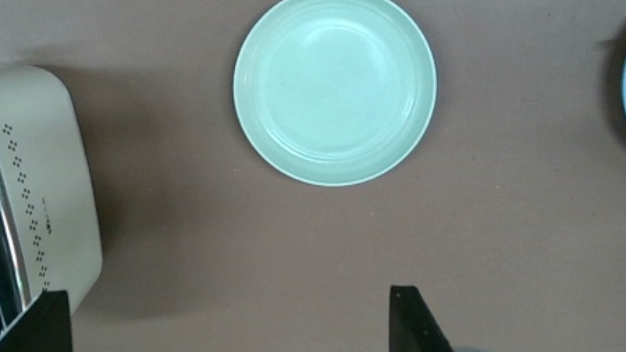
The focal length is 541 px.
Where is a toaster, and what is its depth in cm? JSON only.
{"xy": [27, 174], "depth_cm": 42.7}
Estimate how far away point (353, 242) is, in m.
0.58
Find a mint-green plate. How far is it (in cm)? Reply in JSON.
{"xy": [334, 84], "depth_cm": 54.6}
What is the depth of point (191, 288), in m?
0.59
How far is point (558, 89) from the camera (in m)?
0.55
